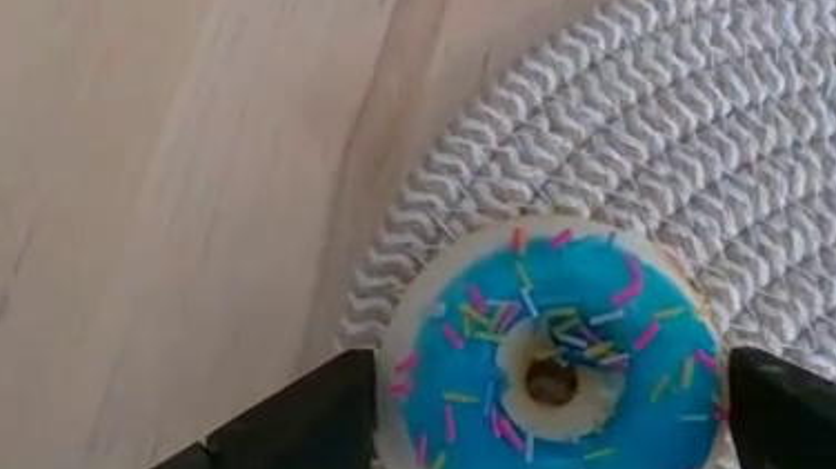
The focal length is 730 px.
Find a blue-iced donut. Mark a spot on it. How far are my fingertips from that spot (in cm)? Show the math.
Where the fingertips would meet: pixel (563, 377), depth ≈ 10.9 cm
Blue-iced donut: pixel (552, 394), depth ≈ 9.7 cm
Forward = object depth - fingertip depth = 9.7 - 10.9 = -1.2 cm
Right of the fingertips ≈ -0.3 cm
Down from the fingertips ≈ 0.0 cm
Distance = √(forward² + right² + down²) = √((-1.2)² + (-0.3)² + 0.0²) = 1.2 cm
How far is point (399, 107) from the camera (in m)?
0.13
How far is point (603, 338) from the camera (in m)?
0.10
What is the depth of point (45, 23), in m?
0.13
